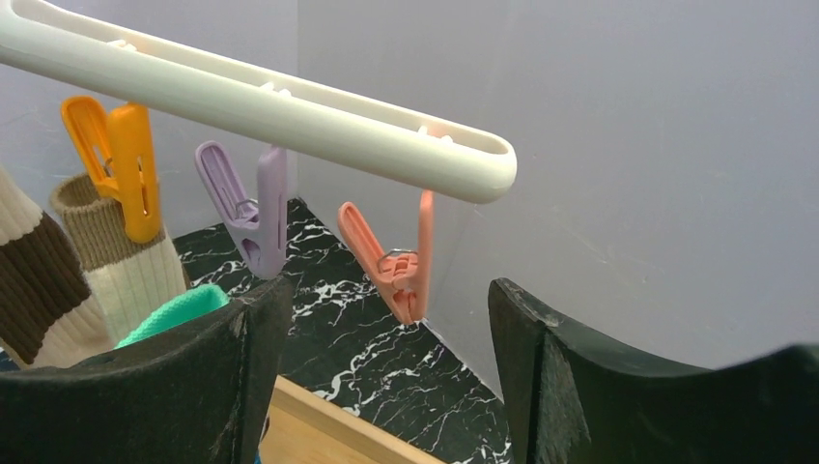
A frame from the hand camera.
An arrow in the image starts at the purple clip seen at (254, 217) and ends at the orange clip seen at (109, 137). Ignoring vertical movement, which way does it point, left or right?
Left
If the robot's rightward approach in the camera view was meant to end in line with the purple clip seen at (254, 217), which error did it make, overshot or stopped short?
Overshot
